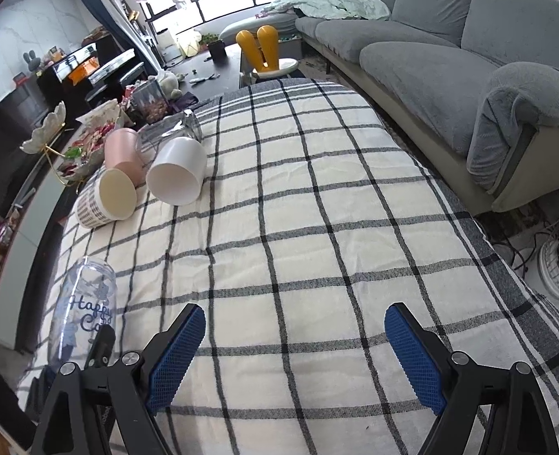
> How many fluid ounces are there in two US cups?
There are 16 US fluid ounces in two US cups.
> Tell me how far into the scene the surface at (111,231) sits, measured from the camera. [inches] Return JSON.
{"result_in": 12.2}
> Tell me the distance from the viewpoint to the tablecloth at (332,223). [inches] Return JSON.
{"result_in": 9.0}
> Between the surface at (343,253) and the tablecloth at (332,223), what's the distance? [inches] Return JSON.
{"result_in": 1.3}
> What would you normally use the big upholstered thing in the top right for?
Sitting or lounging on.
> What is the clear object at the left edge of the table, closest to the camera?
A clear plastic container with writing on it.
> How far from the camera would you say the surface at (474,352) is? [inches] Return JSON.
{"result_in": 4.9}
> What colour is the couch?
The couch is grey.
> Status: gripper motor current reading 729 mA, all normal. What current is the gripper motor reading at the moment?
The gripper motor is reading 729 mA.
